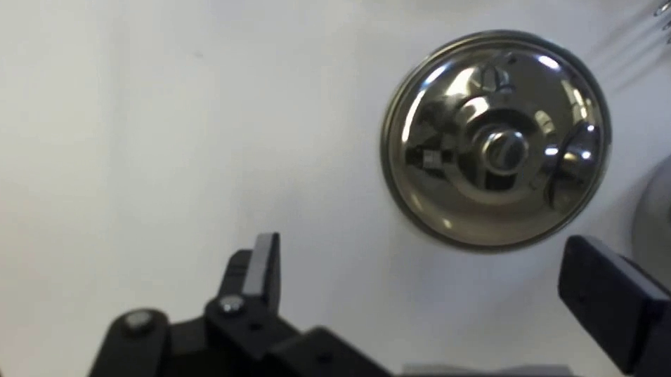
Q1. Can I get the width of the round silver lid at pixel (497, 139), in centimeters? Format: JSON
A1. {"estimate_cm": 9.4}

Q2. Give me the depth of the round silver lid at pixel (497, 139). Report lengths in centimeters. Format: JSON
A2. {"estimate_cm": 21.4}

